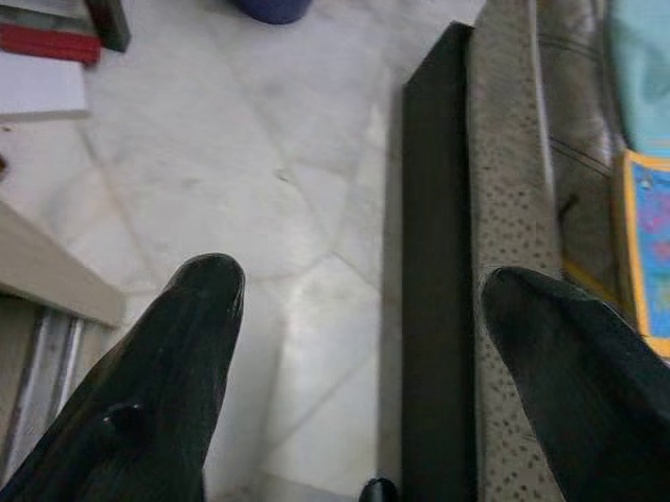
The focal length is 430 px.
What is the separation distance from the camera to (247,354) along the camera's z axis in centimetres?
68.6

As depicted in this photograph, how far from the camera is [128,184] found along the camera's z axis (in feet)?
2.30

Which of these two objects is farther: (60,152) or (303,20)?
(303,20)

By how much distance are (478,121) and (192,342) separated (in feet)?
2.14

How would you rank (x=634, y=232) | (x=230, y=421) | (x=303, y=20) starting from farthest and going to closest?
(x=303, y=20)
(x=230, y=421)
(x=634, y=232)

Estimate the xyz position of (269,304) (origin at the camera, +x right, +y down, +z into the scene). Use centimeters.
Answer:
(-11.4, 9.3, 71.8)

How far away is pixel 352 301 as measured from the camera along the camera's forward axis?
2.508 ft

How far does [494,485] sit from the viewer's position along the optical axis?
19.55 inches

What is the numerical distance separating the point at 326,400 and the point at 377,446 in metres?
0.12

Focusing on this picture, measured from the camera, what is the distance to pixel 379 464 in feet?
2.31

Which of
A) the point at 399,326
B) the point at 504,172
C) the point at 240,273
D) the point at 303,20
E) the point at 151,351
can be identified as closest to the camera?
the point at 151,351

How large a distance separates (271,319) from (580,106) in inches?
20.75

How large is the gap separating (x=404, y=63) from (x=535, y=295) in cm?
94.6

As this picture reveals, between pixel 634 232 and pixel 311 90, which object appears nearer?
pixel 634 232

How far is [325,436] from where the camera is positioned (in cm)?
69.1

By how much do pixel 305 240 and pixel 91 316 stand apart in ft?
1.22

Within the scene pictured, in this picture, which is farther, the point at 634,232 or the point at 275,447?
the point at 275,447

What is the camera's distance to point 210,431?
79 mm

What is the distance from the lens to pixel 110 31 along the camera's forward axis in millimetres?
724

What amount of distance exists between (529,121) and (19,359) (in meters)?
0.68

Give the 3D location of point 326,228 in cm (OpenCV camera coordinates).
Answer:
(-2.1, -3.8, 78.6)

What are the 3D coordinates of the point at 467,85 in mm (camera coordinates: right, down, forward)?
(215, -271, 702)

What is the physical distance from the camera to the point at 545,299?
0.260ft
